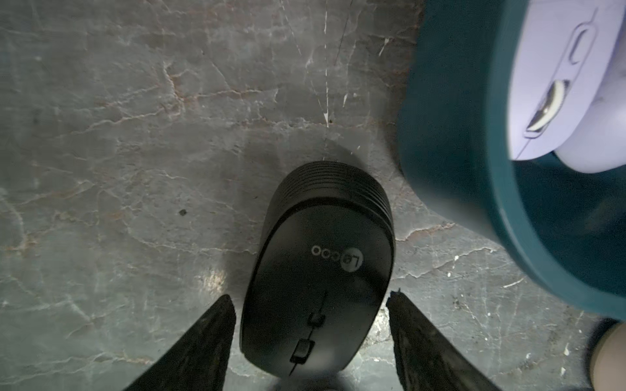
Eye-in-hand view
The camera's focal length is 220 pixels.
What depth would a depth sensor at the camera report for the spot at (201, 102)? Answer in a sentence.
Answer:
The range from the camera to the spot at (201, 102) is 10.2 cm.
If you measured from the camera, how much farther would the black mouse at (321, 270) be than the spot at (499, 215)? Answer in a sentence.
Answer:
The distance from the camera to the black mouse at (321, 270) exceeds that to the spot at (499, 215) by 3.4 cm.
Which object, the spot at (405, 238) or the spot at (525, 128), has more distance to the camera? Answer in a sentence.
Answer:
In this photo, of the spot at (405, 238) and the spot at (525, 128), the more distant one is the spot at (405, 238).
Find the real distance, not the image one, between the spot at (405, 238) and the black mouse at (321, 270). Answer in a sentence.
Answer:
The straight-line distance between the spot at (405, 238) and the black mouse at (321, 270) is 6.0 cm.
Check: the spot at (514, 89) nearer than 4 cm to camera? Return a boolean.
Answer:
false
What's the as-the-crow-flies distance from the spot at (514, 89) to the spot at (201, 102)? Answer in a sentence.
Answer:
The direct distance between the spot at (514, 89) and the spot at (201, 102) works out to 13.3 cm.
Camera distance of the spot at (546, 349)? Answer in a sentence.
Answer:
From the viewpoint of this photo, the spot at (546, 349) is 13.7 cm away.
